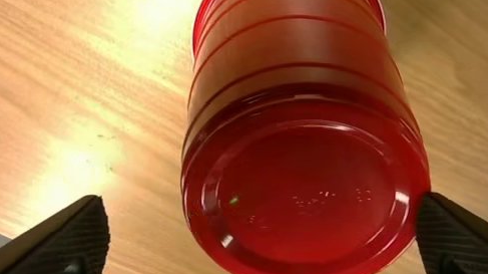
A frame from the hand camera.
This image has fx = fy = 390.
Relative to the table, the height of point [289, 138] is 11.7 cm.
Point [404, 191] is 11.6 cm above the table.
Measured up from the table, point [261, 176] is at 11.7 cm.
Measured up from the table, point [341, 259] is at 11.6 cm.
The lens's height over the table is 18.8 cm.
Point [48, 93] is 0.0 cm above the table.
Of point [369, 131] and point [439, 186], point [439, 186] is lower.
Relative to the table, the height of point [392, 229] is 11.6 cm.
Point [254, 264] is 11.8 cm above the table.
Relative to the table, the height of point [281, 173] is 11.7 cm.
